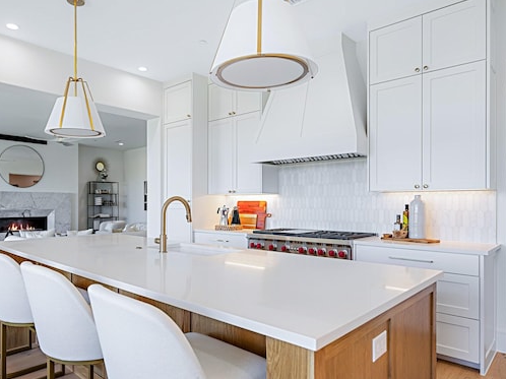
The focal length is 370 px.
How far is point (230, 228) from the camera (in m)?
4.451
